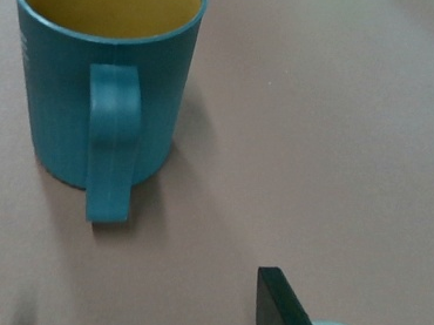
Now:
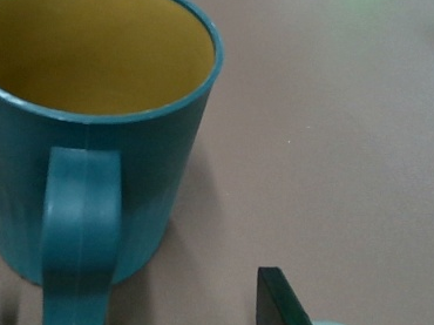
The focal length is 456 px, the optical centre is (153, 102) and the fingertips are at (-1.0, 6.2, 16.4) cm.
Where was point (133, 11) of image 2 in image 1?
out of view
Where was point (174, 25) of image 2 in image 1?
out of view
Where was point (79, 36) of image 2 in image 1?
out of view
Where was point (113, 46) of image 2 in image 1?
[123, 2]
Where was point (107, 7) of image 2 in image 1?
out of view
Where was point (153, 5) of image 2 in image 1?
out of view
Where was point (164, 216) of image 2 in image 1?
[169, 130]
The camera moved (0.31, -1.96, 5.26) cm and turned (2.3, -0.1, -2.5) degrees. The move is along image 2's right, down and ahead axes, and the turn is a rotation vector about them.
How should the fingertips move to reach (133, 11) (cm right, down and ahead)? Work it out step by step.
Match in image 1: out of view, so can't triangulate
Estimated depth: about 16.7 cm
Right of the camera = (x - centre x) * depth / focal length = (133 - 153) * 16.7 / 456 = -0.7 cm
Down from the camera = (y - centre y) * depth / focal length = (11 - 102) * 16.7 / 456 = -3.3 cm
Offset = (right, down, depth) - fingertips = (-0.7, -3.3, 16.7) - (-1.0, 6.2, 16.4) = (0.3, -9.5, 0.3) cm
Between the fingers? no
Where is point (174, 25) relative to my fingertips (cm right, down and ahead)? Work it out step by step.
Match in image 1: out of view, so can't triangulate
Estimated depth: about 16.0 cm
Right of the camera = (x - centre x) * depth / focal length = (174 - 153) * 16.0 / 456 = 0.7 cm
Down from the camera = (y - centre y) * depth / focal length = (25 - 102) * 16.0 / 456 = -2.7 cm
Offset = (right, down, depth) - fingertips = (0.7, -2.7, 16.0) - (-1.0, 6.2, 16.4) = (1.7, -8.9, -0.4) cm
Between the fingers? no
